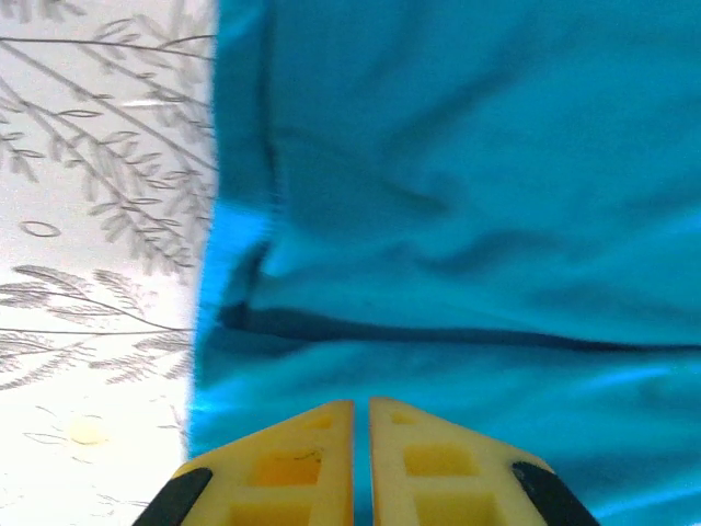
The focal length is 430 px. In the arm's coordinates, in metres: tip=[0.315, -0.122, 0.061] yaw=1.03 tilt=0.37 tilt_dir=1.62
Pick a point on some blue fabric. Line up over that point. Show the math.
Blue fabric: pixel (456, 230)
Where the gripper would land: (316, 337)
Error right in the picture ≈ 0.048 m
Error up in the picture ≈ 0.032 m
Picture right, in the arm's axes = (cos(yaw), sin(yaw)) = (cos(1.03), sin(1.03)) = (0.515, 0.857)
Picture up, in the arm's axes = (-sin(yaw), cos(yaw)) = (-0.857, 0.515)
Move = error right × picture right + error up × picture up = 0.048 × (0.515, 0.857) + 0.032 × (-0.857, 0.515) = (-0.003, 0.058) m
Target = tip + move = (0.315, -0.122) + (-0.003, 0.058) = (0.312, -0.064) m
Distance to move = √((-0.003)² + 0.058²) = 0.058 m
Lined up before moving (within 0.02 m)? 0.058 ≥ 0.02, so no
